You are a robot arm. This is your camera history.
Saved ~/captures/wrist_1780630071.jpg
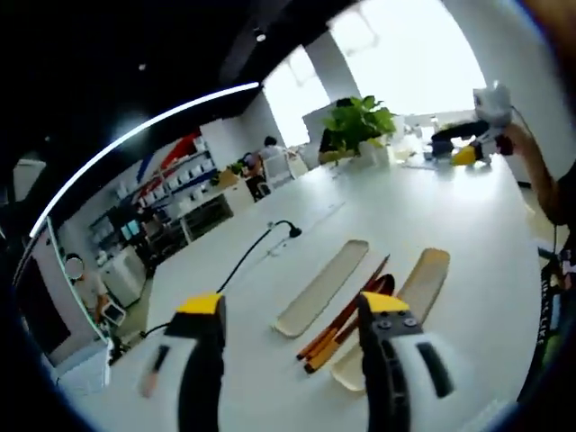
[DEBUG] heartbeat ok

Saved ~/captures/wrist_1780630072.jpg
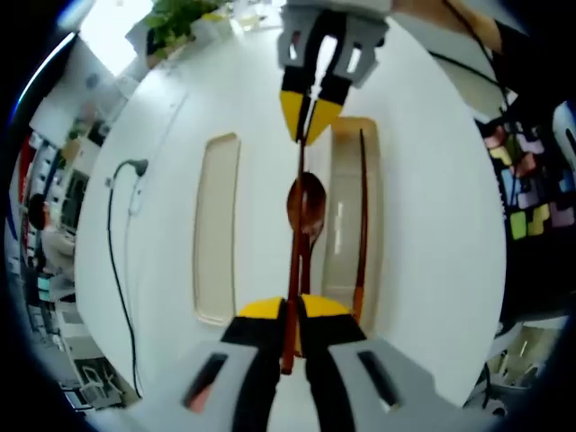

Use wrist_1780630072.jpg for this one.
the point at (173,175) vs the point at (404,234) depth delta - 88 mm
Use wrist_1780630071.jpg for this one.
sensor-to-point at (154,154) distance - 3838 mm
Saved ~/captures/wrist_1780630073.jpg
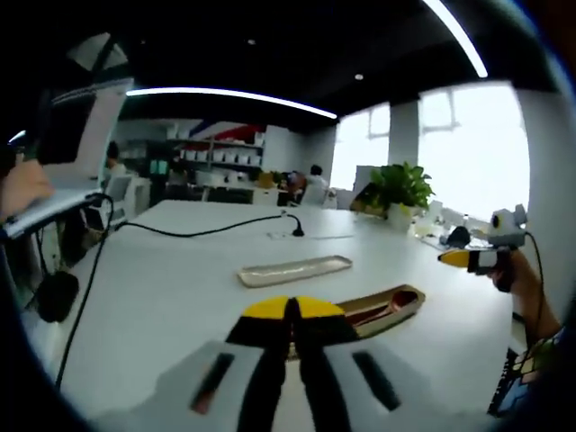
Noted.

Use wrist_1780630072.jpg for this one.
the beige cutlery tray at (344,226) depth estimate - 173 mm
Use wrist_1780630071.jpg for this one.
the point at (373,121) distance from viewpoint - 791 mm
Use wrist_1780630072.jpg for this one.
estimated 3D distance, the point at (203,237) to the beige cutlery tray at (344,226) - 159 mm
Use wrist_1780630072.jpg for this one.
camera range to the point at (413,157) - 177 mm
